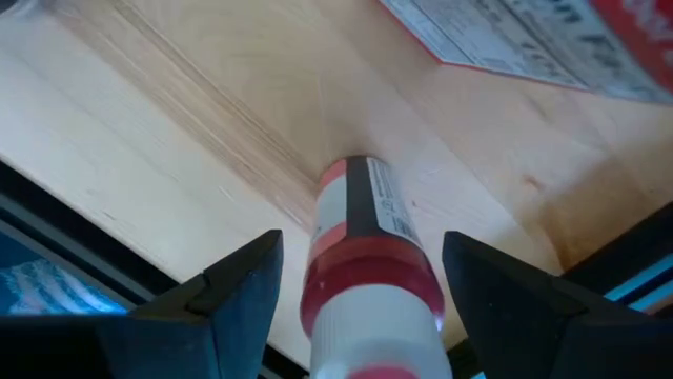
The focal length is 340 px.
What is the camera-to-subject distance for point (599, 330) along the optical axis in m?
0.052

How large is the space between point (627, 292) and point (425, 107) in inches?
4.76

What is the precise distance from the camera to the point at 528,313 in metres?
0.067

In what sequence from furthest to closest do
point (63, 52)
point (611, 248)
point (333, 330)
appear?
1. point (611, 248)
2. point (63, 52)
3. point (333, 330)

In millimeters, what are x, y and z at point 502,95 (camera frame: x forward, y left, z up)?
(133, -66, 36)

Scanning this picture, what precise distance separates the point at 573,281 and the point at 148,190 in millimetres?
201

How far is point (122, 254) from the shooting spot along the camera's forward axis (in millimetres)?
166

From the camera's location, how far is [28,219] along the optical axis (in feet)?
0.502

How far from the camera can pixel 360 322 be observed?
2.43 inches

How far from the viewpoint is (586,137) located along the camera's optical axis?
0.139 meters

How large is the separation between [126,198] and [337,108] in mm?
103

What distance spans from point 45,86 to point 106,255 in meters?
0.078

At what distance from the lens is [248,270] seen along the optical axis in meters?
0.076

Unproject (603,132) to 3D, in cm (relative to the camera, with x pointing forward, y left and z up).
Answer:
(13.8, -11.0, 2.3)

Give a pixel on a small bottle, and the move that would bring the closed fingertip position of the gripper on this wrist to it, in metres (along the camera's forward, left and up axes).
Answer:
[364,262], offset (-0.035, 0.004, 0.002)

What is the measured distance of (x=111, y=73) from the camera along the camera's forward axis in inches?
5.22

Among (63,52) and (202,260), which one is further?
(202,260)

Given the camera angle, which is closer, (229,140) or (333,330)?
(333,330)
